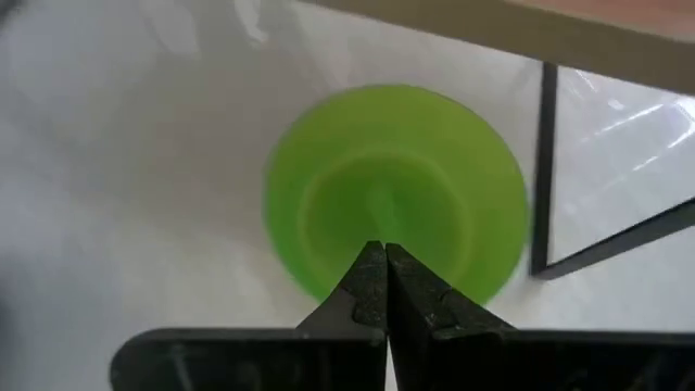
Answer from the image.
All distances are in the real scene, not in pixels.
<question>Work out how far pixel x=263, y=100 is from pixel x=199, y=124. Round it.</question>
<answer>Best guess: 2 inches.</answer>
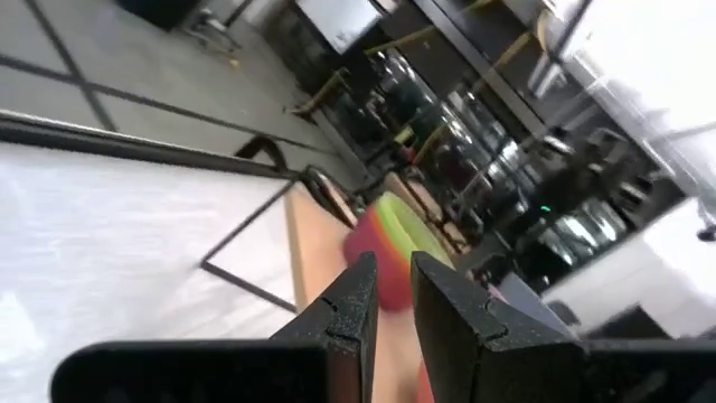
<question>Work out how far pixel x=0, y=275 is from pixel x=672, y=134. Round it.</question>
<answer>Best guess: 187 inches.</answer>
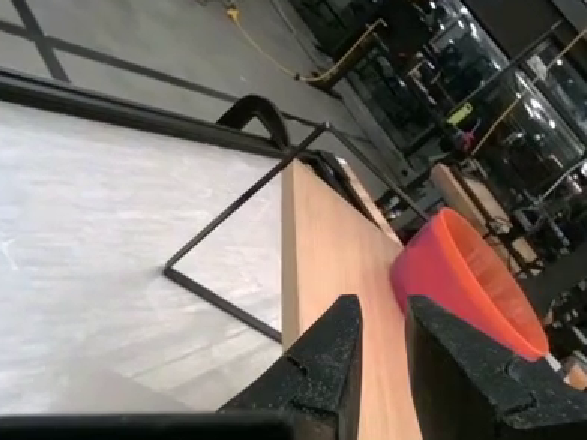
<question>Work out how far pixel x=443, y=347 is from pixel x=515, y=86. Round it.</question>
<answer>Best guess: 161 inches.</answer>
